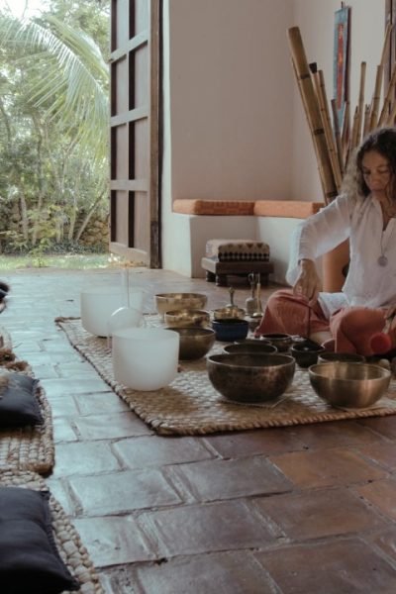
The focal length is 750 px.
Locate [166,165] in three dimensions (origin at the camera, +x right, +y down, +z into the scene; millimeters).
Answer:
(-233, -979, 5629)

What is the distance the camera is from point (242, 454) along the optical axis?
168cm

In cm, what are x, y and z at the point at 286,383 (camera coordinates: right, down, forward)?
(24, 23, 202)

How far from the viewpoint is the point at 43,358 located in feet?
8.51

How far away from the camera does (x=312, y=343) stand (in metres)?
2.59

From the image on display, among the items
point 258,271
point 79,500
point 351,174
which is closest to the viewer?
point 79,500

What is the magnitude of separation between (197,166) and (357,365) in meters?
3.75

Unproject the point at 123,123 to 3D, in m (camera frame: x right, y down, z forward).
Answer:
(-0.63, -1.46, 6.32)

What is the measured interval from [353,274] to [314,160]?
9.84ft

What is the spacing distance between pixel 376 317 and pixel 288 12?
3.93 meters

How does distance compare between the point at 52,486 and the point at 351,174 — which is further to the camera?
the point at 351,174

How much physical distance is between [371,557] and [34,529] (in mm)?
530

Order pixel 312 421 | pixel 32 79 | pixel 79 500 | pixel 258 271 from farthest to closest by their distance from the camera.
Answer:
pixel 32 79 → pixel 258 271 → pixel 312 421 → pixel 79 500

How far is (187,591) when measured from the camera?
3.58ft

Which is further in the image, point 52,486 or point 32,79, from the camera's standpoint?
point 32,79

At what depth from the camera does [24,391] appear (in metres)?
1.90

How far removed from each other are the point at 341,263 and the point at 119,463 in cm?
210

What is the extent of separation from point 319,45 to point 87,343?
11.2 ft

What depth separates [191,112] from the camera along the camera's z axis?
5.54 m

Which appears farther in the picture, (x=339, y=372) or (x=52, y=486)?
(x=339, y=372)

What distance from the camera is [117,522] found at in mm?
1316

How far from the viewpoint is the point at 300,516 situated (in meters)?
1.36

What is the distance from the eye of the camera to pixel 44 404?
1.96 metres
